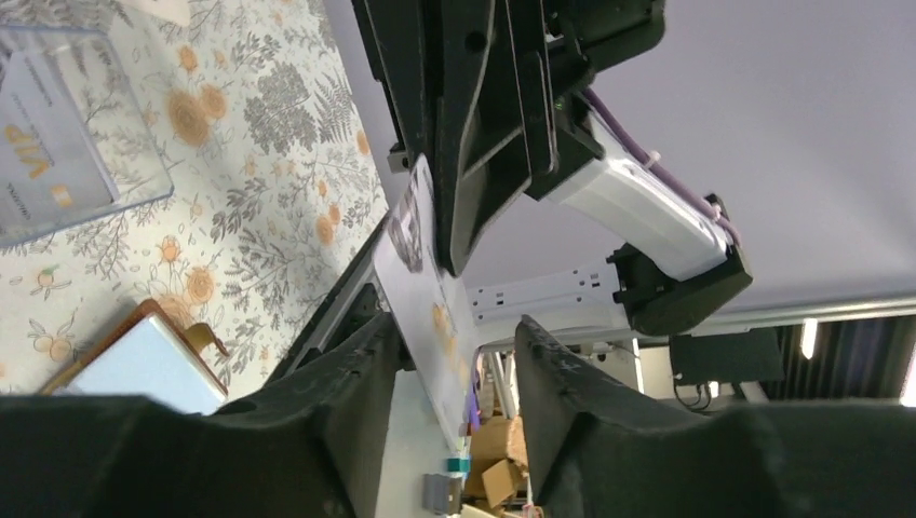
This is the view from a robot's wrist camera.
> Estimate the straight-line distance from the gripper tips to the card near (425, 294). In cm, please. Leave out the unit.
2.2
